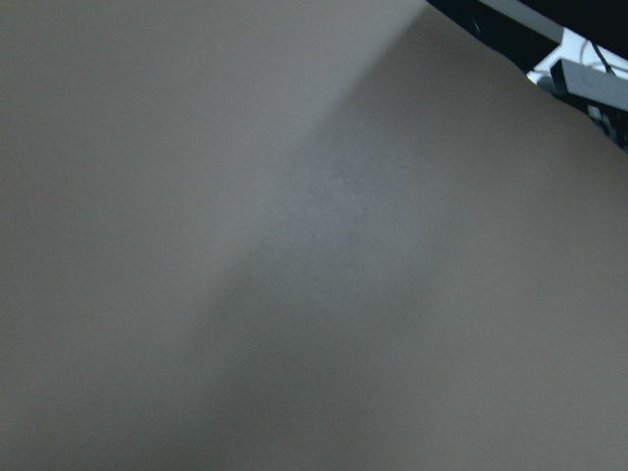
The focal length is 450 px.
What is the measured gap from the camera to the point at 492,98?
1.438 feet

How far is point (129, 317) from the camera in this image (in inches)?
11.50

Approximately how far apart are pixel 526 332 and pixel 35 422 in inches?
13.81

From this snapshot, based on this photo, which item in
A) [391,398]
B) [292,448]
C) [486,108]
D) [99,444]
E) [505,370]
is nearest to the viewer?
[99,444]

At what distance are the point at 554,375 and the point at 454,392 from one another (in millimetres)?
93

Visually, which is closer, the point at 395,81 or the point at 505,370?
the point at 505,370

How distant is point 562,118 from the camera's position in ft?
1.496

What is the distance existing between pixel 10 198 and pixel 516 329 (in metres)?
0.381

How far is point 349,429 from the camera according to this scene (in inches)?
12.09

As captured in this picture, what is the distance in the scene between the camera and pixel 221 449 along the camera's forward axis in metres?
0.283

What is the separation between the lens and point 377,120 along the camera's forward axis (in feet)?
1.290

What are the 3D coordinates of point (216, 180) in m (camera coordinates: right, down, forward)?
(-0.073, -0.040, 0.337)

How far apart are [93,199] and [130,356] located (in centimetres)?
10.9

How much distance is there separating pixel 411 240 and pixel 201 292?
0.552 feet

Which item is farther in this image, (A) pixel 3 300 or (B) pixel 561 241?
(B) pixel 561 241

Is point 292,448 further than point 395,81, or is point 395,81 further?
point 395,81

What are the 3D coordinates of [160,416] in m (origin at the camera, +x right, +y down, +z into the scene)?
(-0.095, 0.113, 0.280)

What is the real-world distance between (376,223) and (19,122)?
0.266 meters

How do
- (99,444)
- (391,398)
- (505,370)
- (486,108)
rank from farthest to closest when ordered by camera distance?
(486,108)
(505,370)
(391,398)
(99,444)

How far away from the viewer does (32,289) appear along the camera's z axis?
0.926 ft

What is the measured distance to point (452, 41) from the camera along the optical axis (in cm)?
44.8

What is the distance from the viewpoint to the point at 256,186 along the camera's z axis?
344 mm

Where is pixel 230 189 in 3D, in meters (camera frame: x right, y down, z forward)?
(-0.063, -0.033, 0.337)
